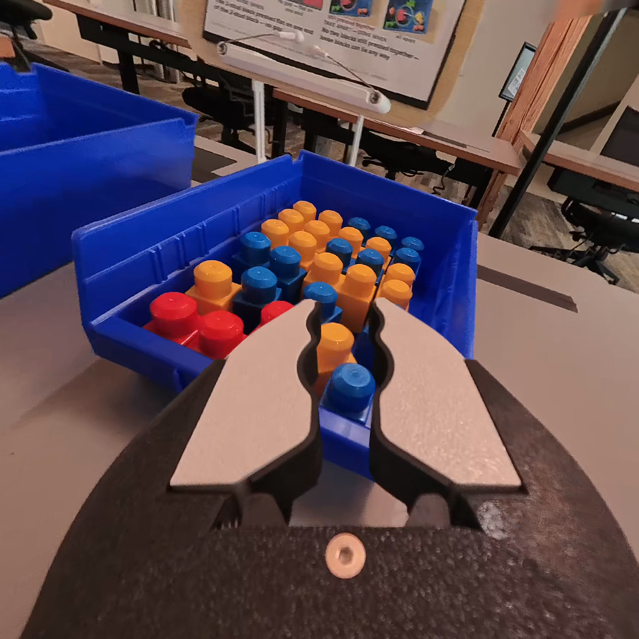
> Estimate the camera's range to the instruction poster at 326,5. I need it in m. Return JSON.
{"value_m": 0.366}
> Estimate the camera's range to the blue block at 350,387. I need it in m. Return JSON.
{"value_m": 0.189}
> Estimate the camera's range to the orange block at 335,344. I need it in m. Return JSON.
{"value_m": 0.214}
> Estimate the camera's range to point 431,304. I need it in m. Return JSON.
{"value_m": 0.310}
> Estimate the camera's range to point 637,472. I need it in m. Return JSON.
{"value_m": 0.246}
> Estimate the camera's range to point 155,85. I need it in m. Return JSON.
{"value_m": 4.230}
